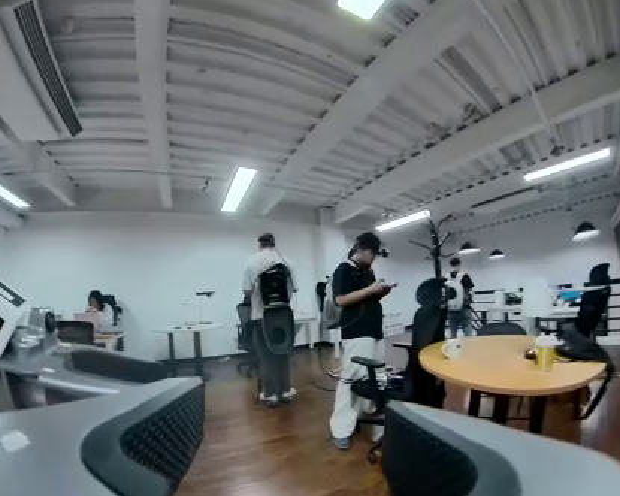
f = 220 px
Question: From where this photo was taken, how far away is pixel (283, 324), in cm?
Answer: ~198.8 cm

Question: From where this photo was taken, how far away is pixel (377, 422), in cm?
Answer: ~134.7 cm

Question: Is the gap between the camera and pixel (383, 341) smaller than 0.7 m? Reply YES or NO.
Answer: NO

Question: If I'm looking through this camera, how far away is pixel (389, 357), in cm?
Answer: ~320.8 cm

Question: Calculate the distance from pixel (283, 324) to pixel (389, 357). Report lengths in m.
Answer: ~2.179 m

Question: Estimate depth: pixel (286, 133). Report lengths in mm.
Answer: ~2515 mm

